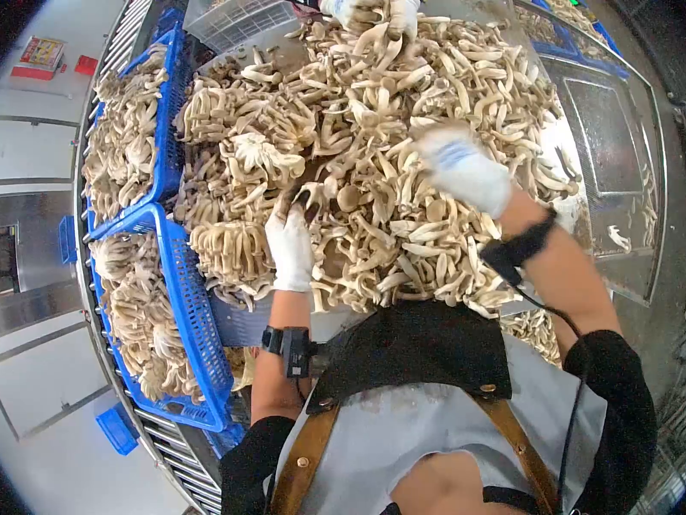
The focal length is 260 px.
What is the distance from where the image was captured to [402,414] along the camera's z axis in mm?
205

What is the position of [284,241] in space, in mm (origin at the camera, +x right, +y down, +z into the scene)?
(-81, -23, 358)

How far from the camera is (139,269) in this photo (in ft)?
1.775

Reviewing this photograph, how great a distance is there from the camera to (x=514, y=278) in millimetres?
285

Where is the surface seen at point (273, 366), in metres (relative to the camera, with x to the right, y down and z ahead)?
(-0.098, 0.151, 0.336)

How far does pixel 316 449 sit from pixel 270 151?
1.441 ft

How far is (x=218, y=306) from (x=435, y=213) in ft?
1.883

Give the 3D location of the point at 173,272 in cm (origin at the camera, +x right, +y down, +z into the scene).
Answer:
(-36.9, 3.0, 48.9)

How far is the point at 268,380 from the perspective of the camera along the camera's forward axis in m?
0.328

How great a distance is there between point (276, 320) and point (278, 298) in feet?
0.101

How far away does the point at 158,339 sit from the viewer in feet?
1.677

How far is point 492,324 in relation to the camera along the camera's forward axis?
1.594ft

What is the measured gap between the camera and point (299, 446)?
0.620 feet

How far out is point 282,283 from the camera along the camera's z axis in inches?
14.15

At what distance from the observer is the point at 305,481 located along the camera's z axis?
16.0 centimetres
